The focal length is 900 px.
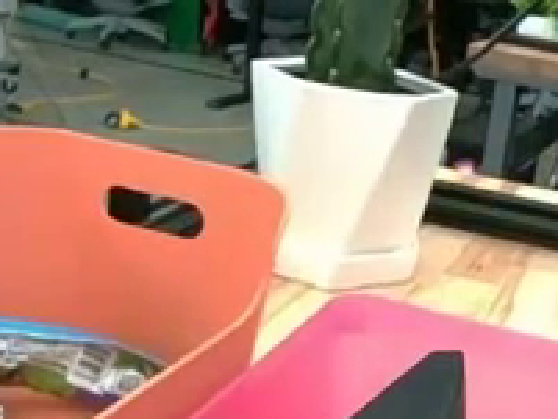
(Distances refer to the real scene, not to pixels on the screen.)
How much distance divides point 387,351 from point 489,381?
56 millimetres

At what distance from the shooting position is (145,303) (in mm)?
507

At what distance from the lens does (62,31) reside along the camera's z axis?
5.316 meters

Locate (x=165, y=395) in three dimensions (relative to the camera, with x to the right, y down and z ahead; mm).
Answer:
(-42, 72, 361)

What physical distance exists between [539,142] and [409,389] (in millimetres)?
2326

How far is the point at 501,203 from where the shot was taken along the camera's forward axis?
2.862 feet

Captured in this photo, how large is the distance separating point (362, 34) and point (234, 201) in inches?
8.58

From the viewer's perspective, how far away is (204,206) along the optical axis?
479 mm

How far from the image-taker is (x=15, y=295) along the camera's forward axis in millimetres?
534

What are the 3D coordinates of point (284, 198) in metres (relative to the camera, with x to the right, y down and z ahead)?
(0.004, -0.005, 0.447)

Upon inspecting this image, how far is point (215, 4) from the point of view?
499.0 cm

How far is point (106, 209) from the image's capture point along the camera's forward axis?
51.0 cm

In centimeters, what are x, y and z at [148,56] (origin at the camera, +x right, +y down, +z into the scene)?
(-68.8, -84.5, 529.0)

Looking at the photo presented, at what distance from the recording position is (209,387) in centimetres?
39.0

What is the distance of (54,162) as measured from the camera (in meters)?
0.521
